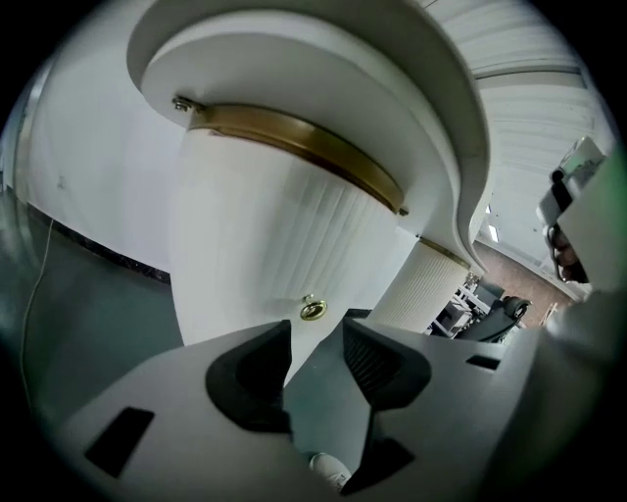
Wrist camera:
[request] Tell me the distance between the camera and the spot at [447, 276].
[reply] The depth is 17.9 inches.
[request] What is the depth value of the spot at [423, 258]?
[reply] I'd say 20.6 inches.
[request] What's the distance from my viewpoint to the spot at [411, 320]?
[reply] It's about 22.1 inches away.
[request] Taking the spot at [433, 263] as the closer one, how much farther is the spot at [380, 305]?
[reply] Around 7.7 inches deeper.
